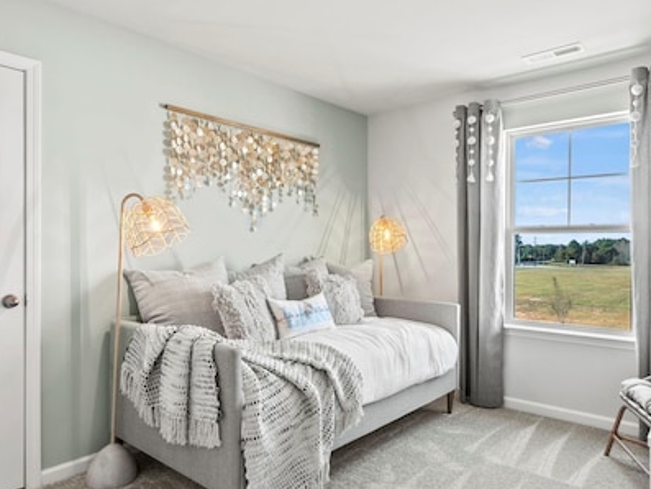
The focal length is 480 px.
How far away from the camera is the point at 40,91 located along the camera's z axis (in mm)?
2398

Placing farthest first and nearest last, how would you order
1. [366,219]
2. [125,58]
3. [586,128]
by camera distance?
[366,219] > [586,128] > [125,58]

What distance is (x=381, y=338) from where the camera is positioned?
2.83 m

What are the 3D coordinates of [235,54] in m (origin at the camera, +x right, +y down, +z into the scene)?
(-0.57, -1.21, 3.10)

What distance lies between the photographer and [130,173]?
278 cm

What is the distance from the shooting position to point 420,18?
102 inches

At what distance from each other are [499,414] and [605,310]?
1036mm

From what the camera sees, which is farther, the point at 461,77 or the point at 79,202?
the point at 461,77

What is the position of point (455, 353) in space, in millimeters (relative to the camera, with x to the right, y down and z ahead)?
(901, 758, 3317)

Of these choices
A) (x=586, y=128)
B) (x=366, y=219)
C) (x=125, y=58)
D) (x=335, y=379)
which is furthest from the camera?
(x=366, y=219)

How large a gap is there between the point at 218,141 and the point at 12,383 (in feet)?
5.90

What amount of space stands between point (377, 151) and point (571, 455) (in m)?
2.79

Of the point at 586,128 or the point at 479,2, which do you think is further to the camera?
the point at 586,128

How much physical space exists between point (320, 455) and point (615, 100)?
2888 millimetres

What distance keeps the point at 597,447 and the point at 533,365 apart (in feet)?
2.37

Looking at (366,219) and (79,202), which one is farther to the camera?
(366,219)

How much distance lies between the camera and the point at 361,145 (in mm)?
4393

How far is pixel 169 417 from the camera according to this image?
6.89ft

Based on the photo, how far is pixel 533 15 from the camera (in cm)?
255

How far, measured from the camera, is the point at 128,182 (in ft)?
9.08

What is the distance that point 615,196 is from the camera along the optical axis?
3.25 m

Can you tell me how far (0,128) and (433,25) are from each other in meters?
2.26

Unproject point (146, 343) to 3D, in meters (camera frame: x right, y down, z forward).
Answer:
(-0.83, 0.46, 2.25)
